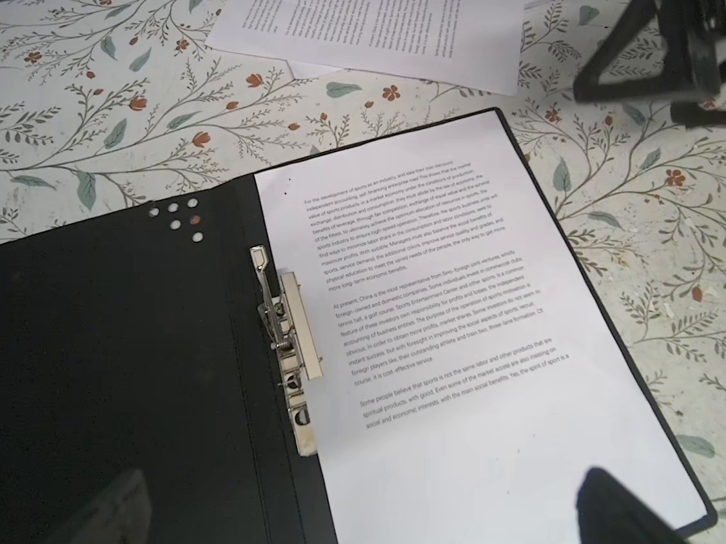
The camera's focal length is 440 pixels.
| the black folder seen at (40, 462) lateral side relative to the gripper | left |
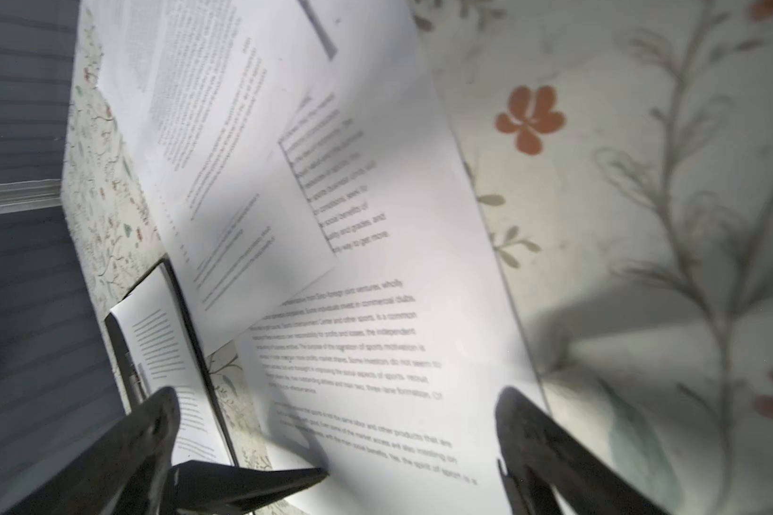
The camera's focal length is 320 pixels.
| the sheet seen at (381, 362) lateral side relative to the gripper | right |
